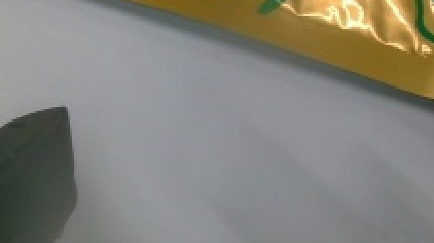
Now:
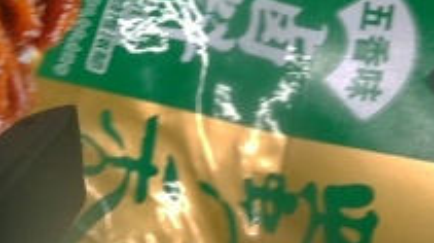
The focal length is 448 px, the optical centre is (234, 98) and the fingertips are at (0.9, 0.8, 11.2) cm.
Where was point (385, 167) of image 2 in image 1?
out of view
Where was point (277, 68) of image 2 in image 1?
out of view
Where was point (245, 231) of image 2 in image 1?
[430, 8]
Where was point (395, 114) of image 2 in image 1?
out of view
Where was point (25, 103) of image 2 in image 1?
out of view
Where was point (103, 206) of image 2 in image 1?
out of view
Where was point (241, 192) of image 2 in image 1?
out of view
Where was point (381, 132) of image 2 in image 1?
out of view
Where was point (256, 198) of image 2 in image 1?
out of view
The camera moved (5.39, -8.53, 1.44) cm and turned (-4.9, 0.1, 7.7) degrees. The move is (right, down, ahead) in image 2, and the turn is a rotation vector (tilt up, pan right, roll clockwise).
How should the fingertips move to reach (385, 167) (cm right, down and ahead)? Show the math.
In image 1: out of view, so can't triangulate
Estimated depth ≈ 11.9 cm
Right of the camera = (x − centre x) × depth ÷ focal length = (385 − 234) × 11.9 ÷ 448 = 4.0 cm
Down from the camera = (y − centre y) × depth ÷ focal length = (167 − 98) × 11.9 ÷ 448 = 1.8 cm
Offset = (right, down, depth) − fingertips = (4.0, 1.8, 11.9) − (0.9, 0.8, 11.2) = (3.1, 1.0, 0.7) cm
Between the fingers? maybe
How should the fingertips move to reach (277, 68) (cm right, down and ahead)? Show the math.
In image 1: out of view, so can't triangulate
Estimated depth ≈ 13.3 cm
Right of the camera = (x − centre x) × depth ÷ focal length = (277 − 234) × 13.3 ÷ 448 = 1.3 cm
Down from the camera = (y − centre y) × depth ÷ focal length = (68 − 98) × 13.3 ÷ 448 = -0.9 cm
Offset = (right, down, depth) − fingertips = (1.3, -0.9, 13.3) − (0.9, 0.8, 11.2) = (0.4, -1.7, 2.1) cm
Between the fingers? no
